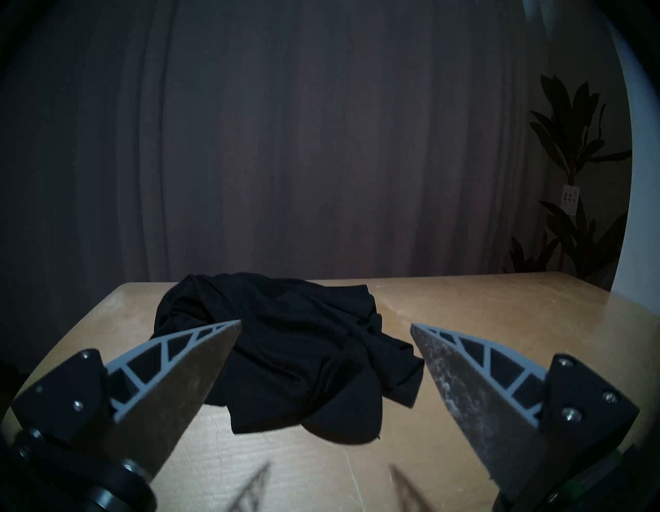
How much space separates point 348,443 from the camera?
0.603 feet

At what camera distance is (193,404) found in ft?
0.245

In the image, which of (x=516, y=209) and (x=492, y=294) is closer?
(x=492, y=294)

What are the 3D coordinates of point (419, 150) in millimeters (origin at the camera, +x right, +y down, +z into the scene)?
(390, -440, 1015)

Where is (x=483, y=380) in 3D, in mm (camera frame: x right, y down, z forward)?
(44, 35, 63)

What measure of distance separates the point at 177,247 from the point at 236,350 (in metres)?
0.842

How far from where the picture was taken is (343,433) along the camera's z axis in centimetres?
18.5

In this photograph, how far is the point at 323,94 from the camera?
0.914 m

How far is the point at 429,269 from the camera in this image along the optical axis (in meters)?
1.196

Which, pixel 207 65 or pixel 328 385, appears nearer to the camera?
pixel 328 385

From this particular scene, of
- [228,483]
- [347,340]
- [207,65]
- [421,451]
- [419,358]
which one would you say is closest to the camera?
[228,483]

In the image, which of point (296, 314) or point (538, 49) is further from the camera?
point (538, 49)

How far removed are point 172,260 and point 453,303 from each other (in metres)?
0.947

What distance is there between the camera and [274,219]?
1001 mm

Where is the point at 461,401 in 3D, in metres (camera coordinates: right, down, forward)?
(0.043, 0.047, 0.073)

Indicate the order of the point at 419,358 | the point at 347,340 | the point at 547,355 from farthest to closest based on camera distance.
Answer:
the point at 547,355 > the point at 419,358 > the point at 347,340

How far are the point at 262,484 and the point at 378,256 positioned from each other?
1.046 m

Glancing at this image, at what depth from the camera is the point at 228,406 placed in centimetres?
19.8

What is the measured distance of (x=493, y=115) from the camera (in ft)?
3.420

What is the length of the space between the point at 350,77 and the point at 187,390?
1.124m

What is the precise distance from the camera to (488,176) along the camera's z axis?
3.670 feet

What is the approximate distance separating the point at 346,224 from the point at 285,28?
80.0 centimetres

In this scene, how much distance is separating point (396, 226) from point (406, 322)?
795 mm
